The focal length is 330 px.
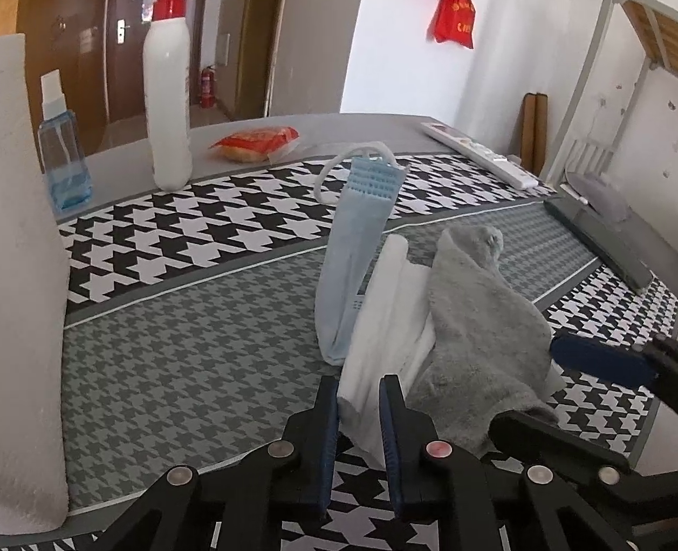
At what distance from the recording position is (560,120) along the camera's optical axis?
179.7cm

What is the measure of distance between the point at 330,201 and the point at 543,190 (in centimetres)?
32.7

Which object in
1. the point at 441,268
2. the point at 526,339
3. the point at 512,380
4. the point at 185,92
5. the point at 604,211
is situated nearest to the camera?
the point at 512,380

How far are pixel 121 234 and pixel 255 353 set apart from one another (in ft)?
0.48

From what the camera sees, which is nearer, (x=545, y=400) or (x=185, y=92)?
(x=545, y=400)

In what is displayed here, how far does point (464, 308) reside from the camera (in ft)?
0.52

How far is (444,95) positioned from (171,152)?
1.59 meters

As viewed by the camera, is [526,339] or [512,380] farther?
[526,339]

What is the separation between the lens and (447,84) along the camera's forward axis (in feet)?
4.57

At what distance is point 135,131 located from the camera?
7.745 feet

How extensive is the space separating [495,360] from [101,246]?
0.26 m

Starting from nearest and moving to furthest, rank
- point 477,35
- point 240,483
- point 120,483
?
point 240,483 → point 120,483 → point 477,35

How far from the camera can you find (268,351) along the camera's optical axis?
0.15m

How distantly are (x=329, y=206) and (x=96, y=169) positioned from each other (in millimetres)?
266

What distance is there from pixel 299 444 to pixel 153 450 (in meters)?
0.08

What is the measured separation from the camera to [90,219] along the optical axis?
0.21 meters

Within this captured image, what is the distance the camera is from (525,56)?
1.46m

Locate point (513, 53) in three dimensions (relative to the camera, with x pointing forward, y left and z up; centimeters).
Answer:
(140.3, -96.7, 130.7)

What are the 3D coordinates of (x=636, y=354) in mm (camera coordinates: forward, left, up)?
(106, -140, -35)

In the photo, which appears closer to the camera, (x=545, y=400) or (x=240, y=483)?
(x=240, y=483)

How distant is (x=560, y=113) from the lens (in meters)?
1.78

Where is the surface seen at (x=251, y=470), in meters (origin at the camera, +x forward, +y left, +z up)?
(0.067, 0.022, -0.046)

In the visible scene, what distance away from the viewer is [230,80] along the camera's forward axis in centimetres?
242.5
